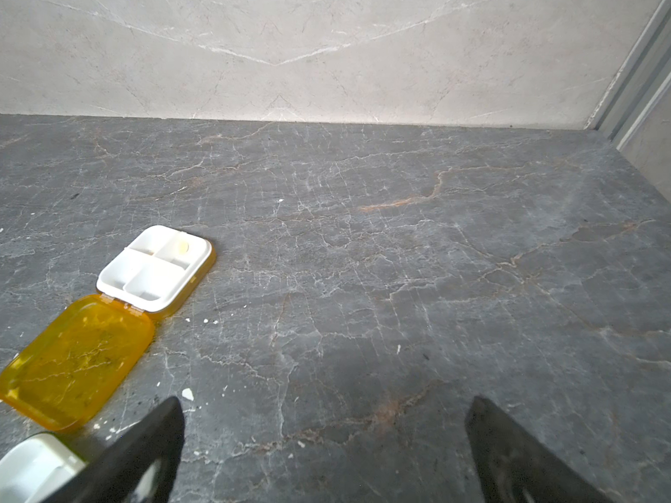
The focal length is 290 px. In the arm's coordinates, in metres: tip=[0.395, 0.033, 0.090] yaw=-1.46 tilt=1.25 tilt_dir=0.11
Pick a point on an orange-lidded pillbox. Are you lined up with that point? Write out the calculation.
Orange-lidded pillbox: pixel (155, 266)
Where the gripper would land, going straight down: (336, 465)
Offset right in the image ~ -0.136 m
Offset up in the image ~ 0.113 m
Image right, in the arm's axes = (cos(yaw), sin(yaw)) = (cos(-1.46), sin(-1.46)) = (0.111, -0.994)
Image up, in the arm's axes = (-sin(yaw), cos(yaw)) = (0.994, 0.111)
Move = offset right * image right + offset up * image up = -0.136 * (0.111, -0.994) + 0.113 * (0.994, 0.111) = (0.097, 0.148) m
Target = tip + move = (0.395, 0.033) + (0.097, 0.148) = (0.492, 0.181) m
Distance to move = sqrt(0.097**2 + 0.148**2) = 0.177 m
Lined up (within 0.02 m)? 0.177 >= 0.02, so no
